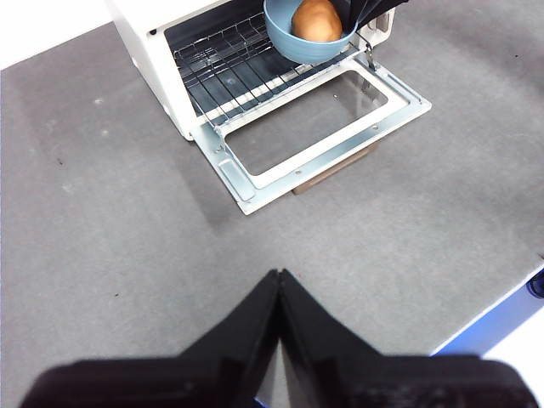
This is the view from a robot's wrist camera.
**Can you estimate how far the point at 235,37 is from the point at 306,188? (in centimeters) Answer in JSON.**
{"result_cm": 29.0}

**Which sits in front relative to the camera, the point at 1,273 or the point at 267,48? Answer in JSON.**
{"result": "point at 1,273"}

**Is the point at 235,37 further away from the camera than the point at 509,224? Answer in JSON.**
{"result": true}

